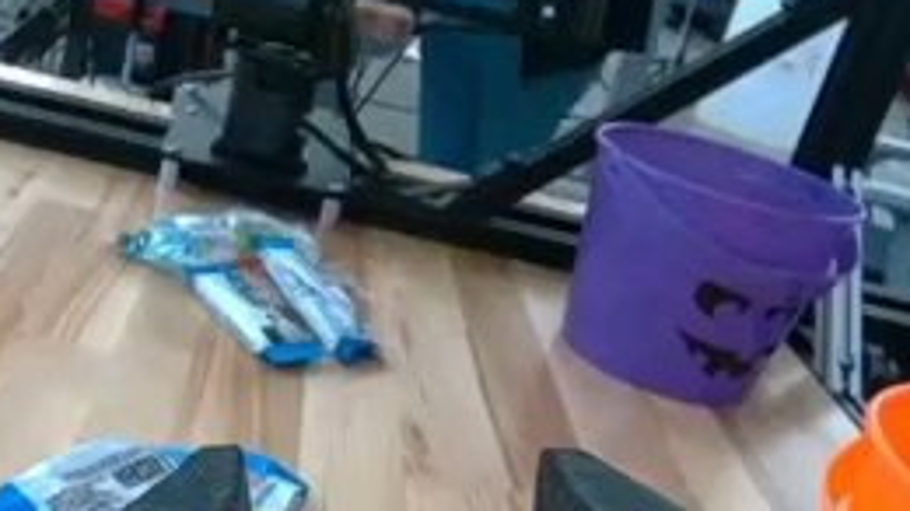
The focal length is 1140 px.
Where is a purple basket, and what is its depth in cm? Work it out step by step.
Pixel: (719, 250)
Edge pixels: (581, 242), (812, 299)
Apparent size = √((812 − 581)² + (299 − 242)²) = 238 px
Physical size ≈ 12.4 cm
Distance = focal length × physical size / apparent size = 1140 × 12.4 / 238 = 59.4 cm
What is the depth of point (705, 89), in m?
0.71
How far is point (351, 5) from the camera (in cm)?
70.7
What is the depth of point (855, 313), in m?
0.70
